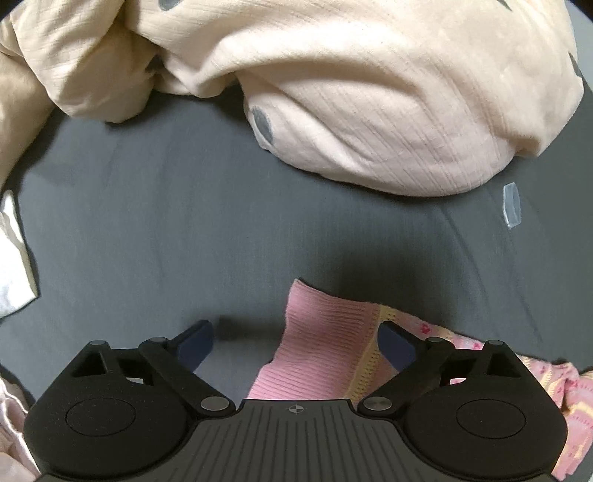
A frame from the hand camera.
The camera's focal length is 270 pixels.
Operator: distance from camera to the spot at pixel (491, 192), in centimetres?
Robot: approximately 26.3 centimetres
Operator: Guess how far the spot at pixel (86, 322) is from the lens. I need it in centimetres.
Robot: approximately 20.9 centimetres
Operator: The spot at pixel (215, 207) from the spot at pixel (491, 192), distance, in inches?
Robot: approximately 12.0 inches
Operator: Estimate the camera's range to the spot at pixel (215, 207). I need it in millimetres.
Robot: approximately 234 millimetres
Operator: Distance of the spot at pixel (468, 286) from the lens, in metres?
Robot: approximately 0.244 metres
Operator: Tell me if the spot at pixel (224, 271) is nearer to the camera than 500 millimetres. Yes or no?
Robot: yes
